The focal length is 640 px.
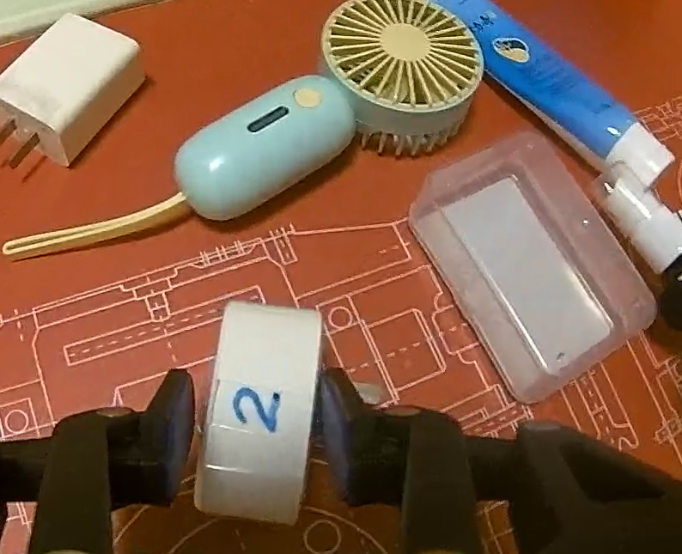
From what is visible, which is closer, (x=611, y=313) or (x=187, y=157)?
(x=187, y=157)

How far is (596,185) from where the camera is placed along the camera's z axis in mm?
260

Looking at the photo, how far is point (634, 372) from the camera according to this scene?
0.752ft

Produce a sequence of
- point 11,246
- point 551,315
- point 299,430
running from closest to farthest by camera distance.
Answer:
point 299,430 < point 11,246 < point 551,315

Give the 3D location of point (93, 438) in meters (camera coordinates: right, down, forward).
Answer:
(-0.038, 0.026, 0.093)

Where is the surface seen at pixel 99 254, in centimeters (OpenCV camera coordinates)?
(-8.4, -0.7, 21.3)

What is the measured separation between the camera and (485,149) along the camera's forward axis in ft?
0.778

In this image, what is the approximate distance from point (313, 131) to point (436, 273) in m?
0.068

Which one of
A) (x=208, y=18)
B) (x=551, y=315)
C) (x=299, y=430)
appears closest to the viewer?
(x=299, y=430)

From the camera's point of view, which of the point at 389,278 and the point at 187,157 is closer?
the point at 187,157

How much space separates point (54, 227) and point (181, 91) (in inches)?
3.05

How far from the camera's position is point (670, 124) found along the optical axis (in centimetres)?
28.5

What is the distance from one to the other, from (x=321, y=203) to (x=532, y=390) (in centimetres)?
10.2

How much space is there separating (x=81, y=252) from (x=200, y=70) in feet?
0.310

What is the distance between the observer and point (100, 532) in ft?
0.222

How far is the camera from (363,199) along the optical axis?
24.0 centimetres

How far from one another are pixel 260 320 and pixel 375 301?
0.080 meters

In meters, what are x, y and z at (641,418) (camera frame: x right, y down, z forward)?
(0.116, 0.055, 0.222)

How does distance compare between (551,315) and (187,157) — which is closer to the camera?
(187,157)

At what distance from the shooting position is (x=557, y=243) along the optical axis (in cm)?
24.0

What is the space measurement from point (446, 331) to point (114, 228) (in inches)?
4.74

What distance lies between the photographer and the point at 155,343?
0.204 m

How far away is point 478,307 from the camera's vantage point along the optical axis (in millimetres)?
224
